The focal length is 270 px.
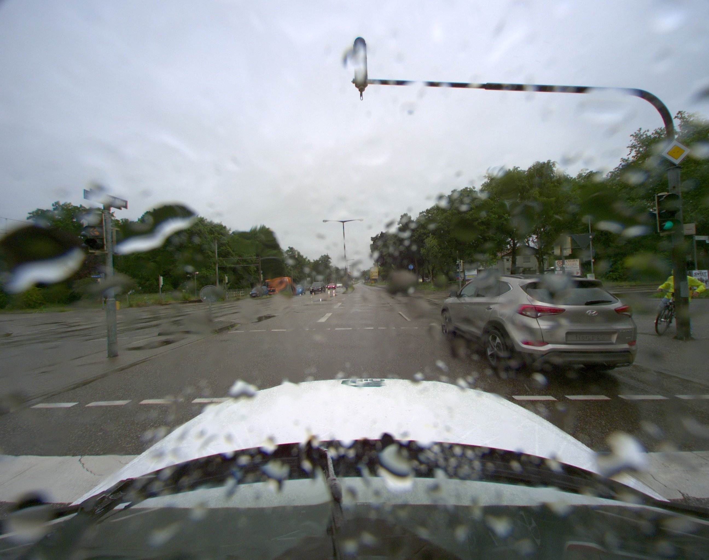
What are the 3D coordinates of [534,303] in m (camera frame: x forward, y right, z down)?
(3.77, 2.49, 0.35)

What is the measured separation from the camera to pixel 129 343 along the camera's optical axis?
7.52m

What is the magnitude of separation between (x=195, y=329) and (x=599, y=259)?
37.8 m

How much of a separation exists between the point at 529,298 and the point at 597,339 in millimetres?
974

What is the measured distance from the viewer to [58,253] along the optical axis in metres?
37.9

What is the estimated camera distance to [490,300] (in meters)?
4.82

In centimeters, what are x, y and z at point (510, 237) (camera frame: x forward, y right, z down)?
(4375, 2491, -668)

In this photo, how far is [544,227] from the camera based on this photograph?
140 ft

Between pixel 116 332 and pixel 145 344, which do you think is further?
pixel 145 344

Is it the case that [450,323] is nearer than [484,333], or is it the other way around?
[484,333]

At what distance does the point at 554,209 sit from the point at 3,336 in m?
50.6

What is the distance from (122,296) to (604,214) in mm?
60232

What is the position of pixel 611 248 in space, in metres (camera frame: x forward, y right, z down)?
(28.56, 27.16, -3.14)

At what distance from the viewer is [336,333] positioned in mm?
7765

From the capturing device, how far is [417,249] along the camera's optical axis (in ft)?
134

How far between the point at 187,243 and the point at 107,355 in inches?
1973

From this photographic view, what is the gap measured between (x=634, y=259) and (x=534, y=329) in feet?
115

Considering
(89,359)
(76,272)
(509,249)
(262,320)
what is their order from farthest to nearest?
(509,249) → (76,272) → (262,320) → (89,359)

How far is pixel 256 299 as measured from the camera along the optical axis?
112ft

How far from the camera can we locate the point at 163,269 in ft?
150

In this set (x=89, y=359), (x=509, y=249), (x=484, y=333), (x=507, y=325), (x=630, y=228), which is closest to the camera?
(x=507, y=325)

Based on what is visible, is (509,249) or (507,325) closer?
(507,325)

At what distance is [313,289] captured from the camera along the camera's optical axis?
41435mm
